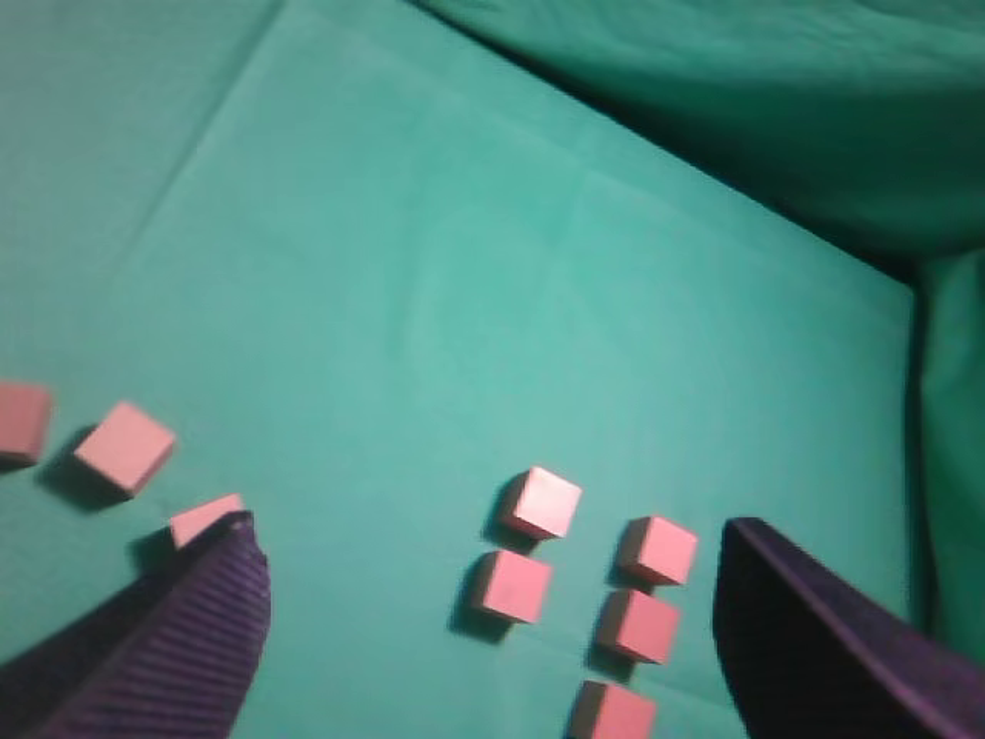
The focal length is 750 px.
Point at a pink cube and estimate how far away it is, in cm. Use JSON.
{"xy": [128, 447], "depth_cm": 34.9}
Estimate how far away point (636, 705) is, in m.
0.40
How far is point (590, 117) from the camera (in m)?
0.56
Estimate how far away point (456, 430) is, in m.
0.44
